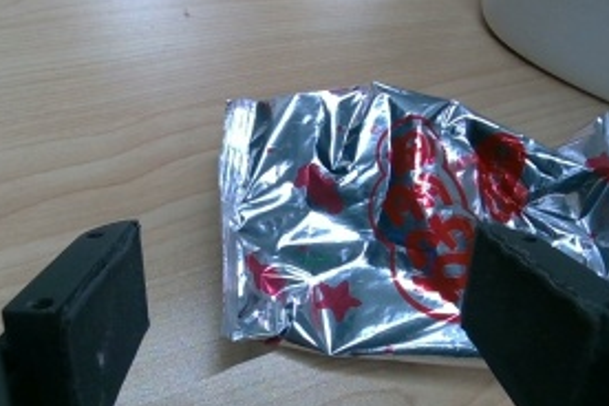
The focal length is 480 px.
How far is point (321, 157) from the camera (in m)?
0.17
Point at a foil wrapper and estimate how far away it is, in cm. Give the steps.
Pixel: (367, 168)
Endpoints: (436, 98), (436, 360)
Span in the image = 360 - 98 = 262 px
Real span ~ 9.2 cm
Depth = focal length * real span / span in the image = 480 * 9.2 / 262 = 16.9 cm
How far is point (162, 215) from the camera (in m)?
0.17
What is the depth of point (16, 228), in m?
0.16
